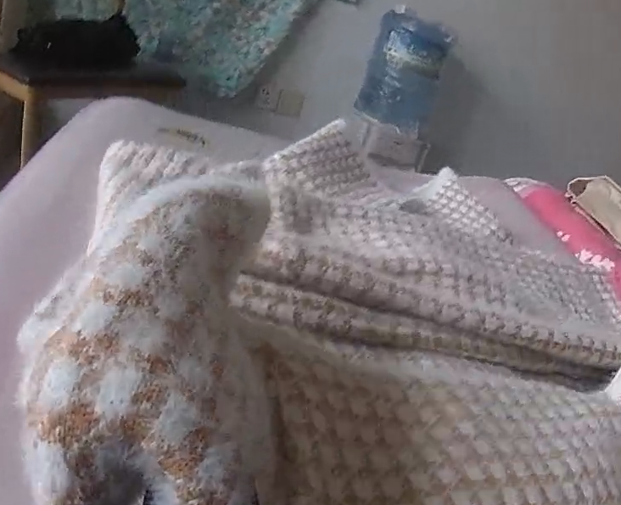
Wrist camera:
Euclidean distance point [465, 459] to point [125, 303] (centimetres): 13.4
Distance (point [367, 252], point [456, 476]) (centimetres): 18.2
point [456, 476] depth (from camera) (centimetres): 16.8
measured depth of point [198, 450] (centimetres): 9.3
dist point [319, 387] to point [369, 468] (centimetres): 3.2
